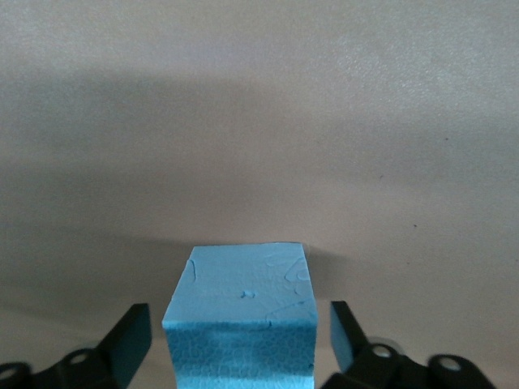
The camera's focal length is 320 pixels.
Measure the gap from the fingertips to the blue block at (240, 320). 4.9 centimeters.
